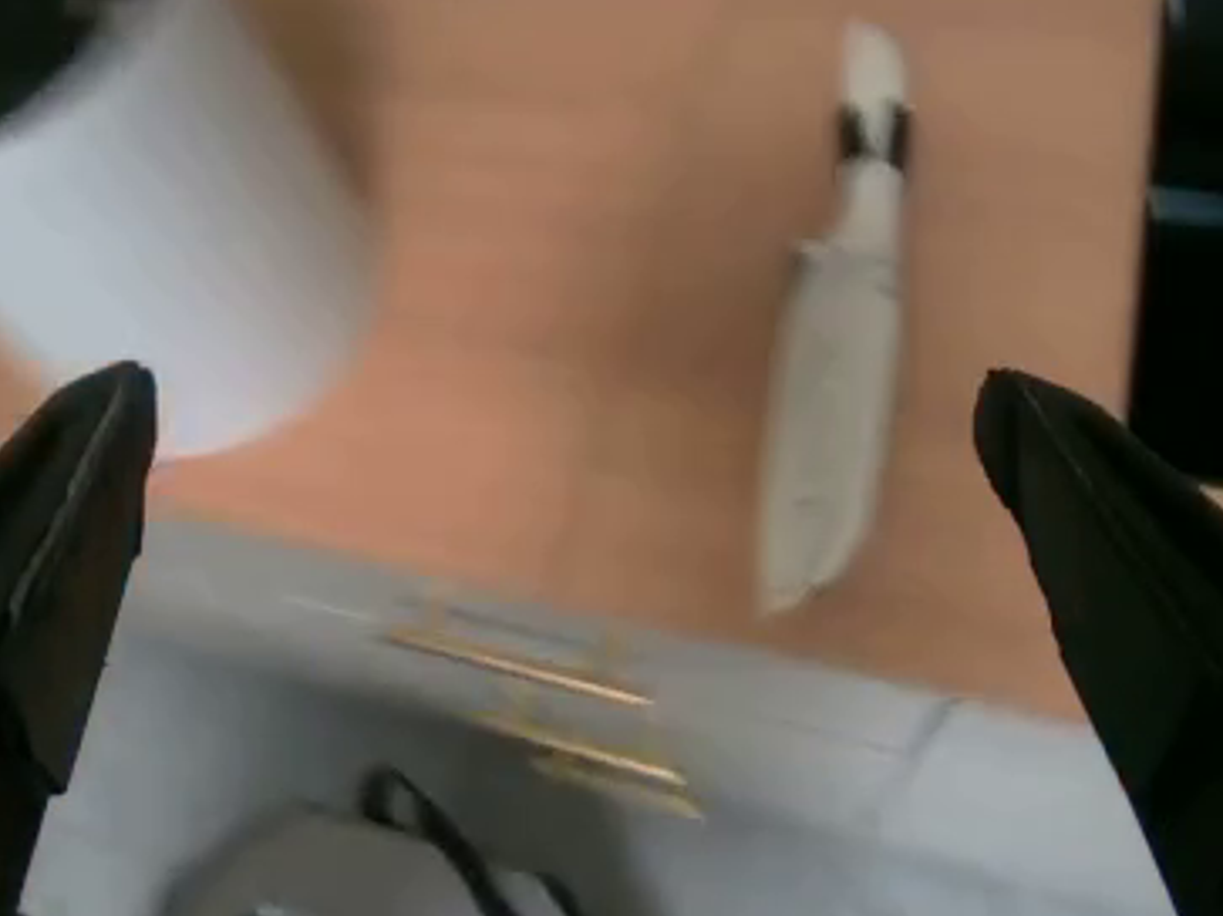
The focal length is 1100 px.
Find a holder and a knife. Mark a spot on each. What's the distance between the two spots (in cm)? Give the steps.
Holder: pixel (79, 143), depth ≈ 33.9 cm
Knife: pixel (837, 328), depth ≈ 45.9 cm
Difference in the image plane ≈ 27.6 cm
Depth difference = 45.9 - 33.9 = 12.0 cm
Total distance = √(difference in the image plane² + depth difference²) = √(27.6² + 12.0²) = 30.1 cm
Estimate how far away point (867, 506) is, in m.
0.435
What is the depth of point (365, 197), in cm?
55.9
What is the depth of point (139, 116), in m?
0.350
